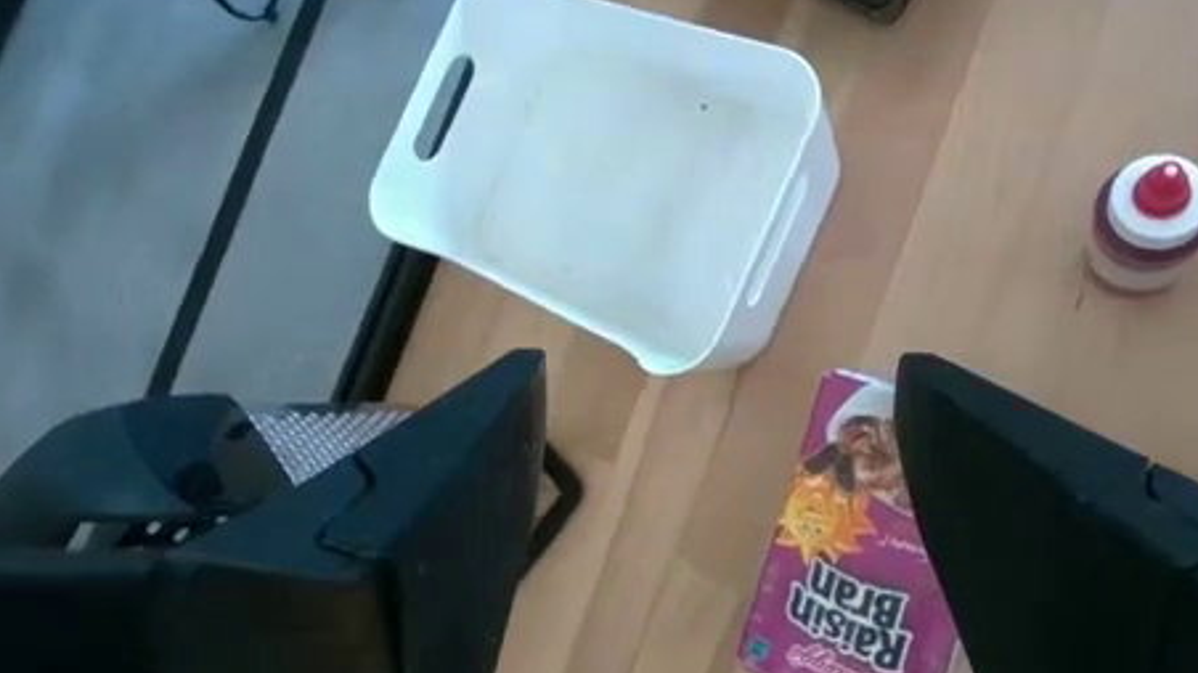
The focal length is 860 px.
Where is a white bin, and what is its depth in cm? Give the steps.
Location: (608, 165)
Endpoints: (422, 74), (807, 252)
Apparent size = √((807 − 422)² + (252 − 74)²) = 424 px
Physical size ≈ 20.6 cm
Distance from the camera = focal length × physical size / apparent size = 860 × 20.6 / 424 = 41.8 cm
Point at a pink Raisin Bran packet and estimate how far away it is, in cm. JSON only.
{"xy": [860, 576], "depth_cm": 32.4}
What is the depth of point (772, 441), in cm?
39.0
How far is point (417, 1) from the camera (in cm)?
172.3
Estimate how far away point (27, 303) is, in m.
2.06
